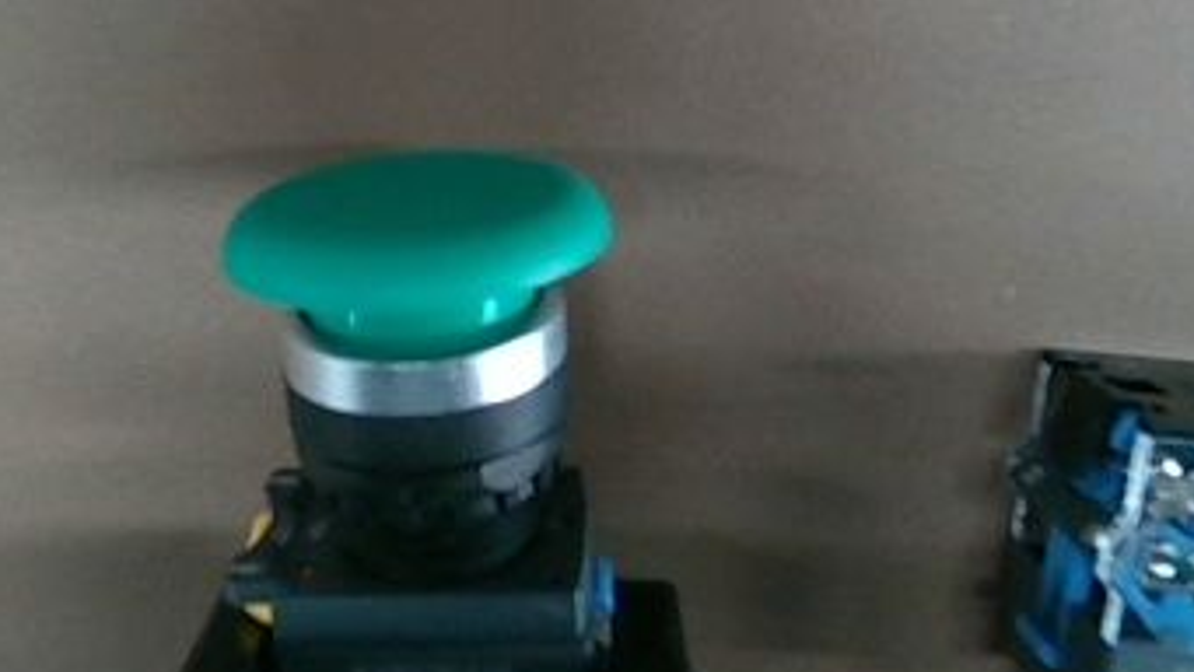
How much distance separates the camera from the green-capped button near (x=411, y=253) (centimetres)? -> The camera is 12.6cm from the green-capped button near (x=411, y=253).
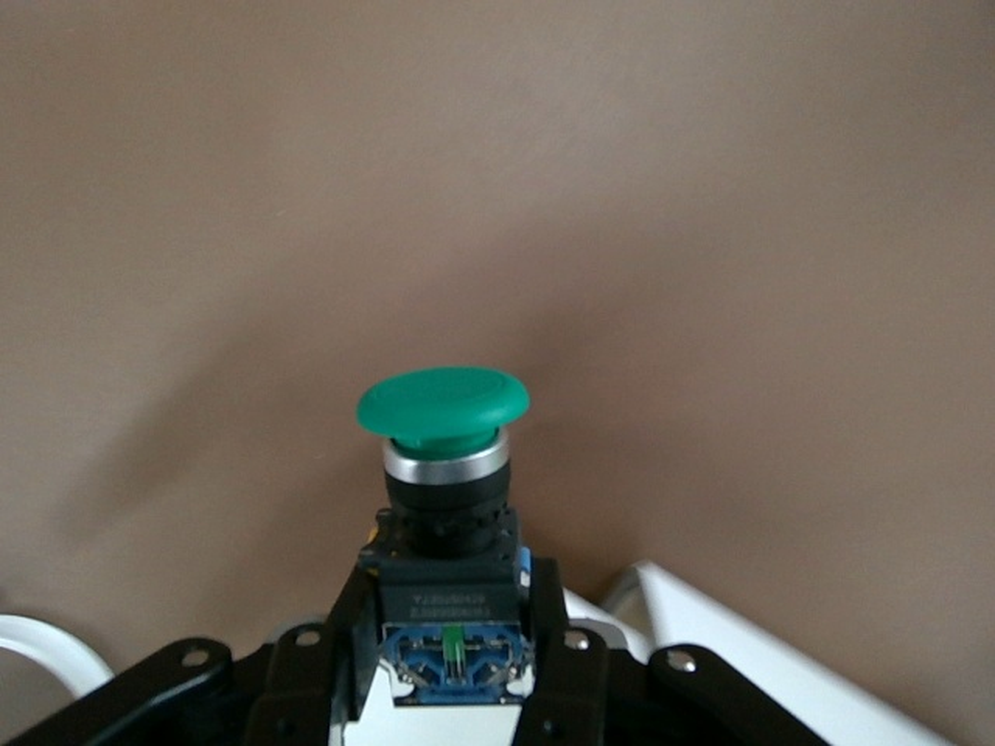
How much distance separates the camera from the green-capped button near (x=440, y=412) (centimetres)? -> The camera is 12.7cm from the green-capped button near (x=440, y=412).
